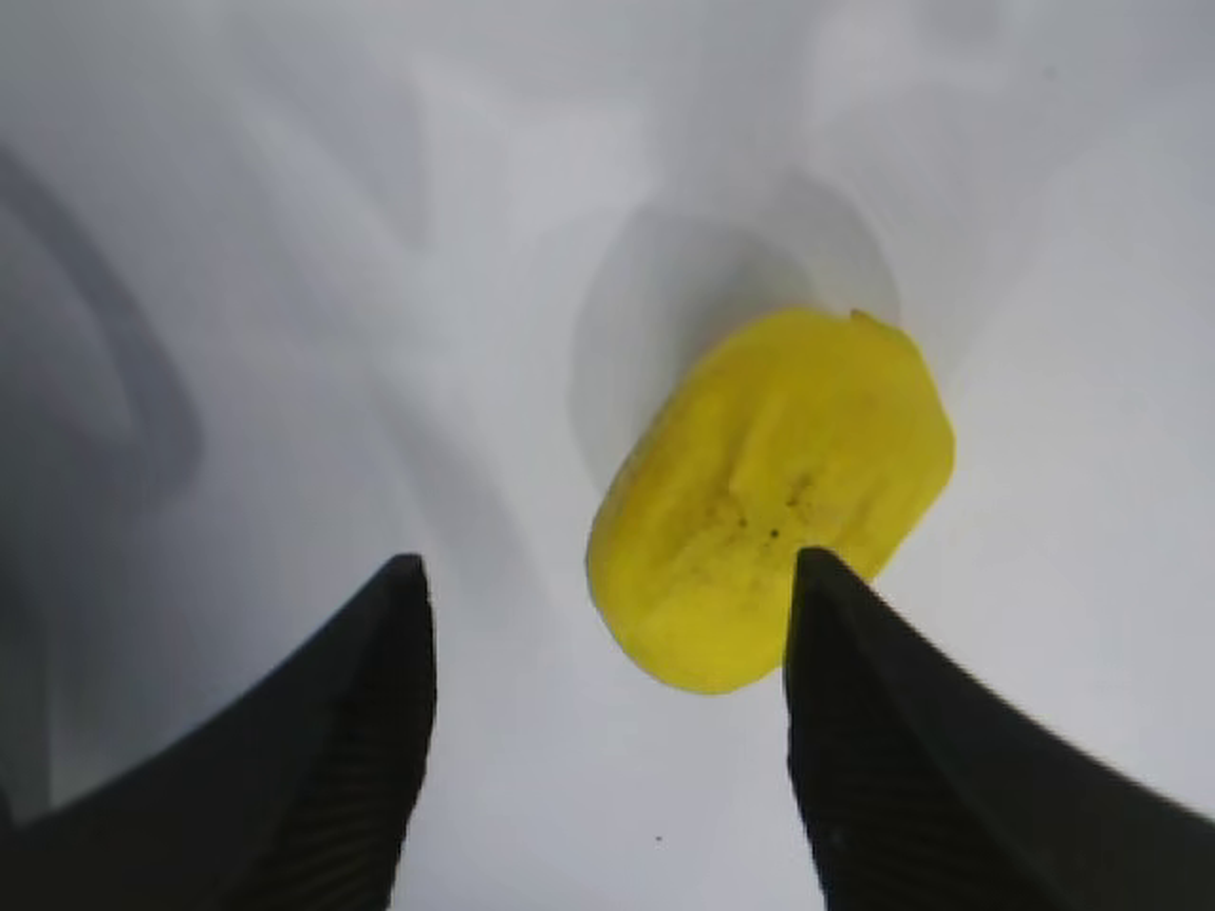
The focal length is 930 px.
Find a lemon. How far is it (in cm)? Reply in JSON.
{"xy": [803, 435], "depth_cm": 14.0}
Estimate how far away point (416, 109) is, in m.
0.176
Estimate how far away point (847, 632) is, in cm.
9.5
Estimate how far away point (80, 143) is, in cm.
19.7
